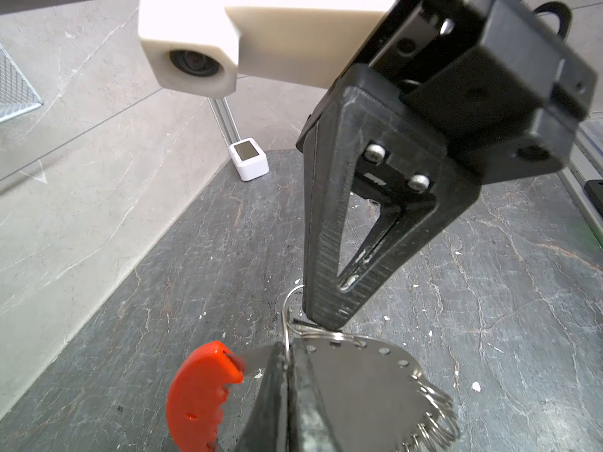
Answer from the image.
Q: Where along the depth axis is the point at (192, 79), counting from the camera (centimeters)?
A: roughly 9.4 centimeters
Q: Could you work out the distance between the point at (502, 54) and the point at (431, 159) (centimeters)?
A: roughly 3.1 centimeters
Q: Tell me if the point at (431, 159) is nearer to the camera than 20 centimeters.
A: yep
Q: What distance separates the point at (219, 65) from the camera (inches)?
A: roughly 3.4 inches
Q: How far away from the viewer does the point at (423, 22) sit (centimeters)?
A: roughly 6.7 centimeters
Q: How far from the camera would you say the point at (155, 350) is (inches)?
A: roughly 14.1 inches
